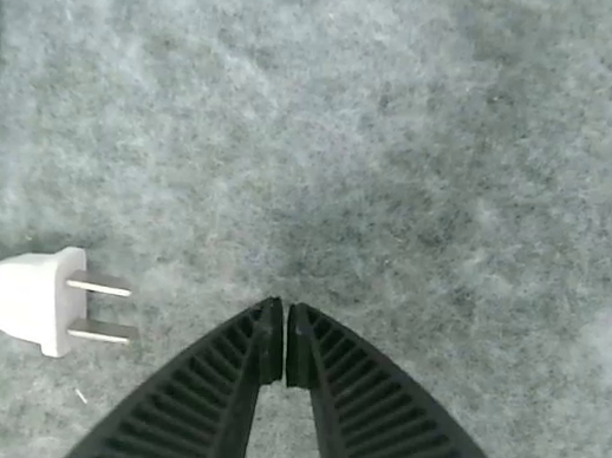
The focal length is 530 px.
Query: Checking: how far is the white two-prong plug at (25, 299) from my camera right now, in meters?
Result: The camera is 0.124 meters from the white two-prong plug at (25, 299).
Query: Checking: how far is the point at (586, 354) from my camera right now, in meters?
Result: The camera is 0.142 meters from the point at (586, 354).
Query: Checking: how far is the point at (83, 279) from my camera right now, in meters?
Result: The camera is 0.134 meters from the point at (83, 279).
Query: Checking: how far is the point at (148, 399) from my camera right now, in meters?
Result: The camera is 0.093 meters from the point at (148, 399).
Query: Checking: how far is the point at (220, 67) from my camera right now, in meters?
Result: The camera is 0.132 meters from the point at (220, 67).
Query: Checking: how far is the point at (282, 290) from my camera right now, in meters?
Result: The camera is 0.137 meters from the point at (282, 290).
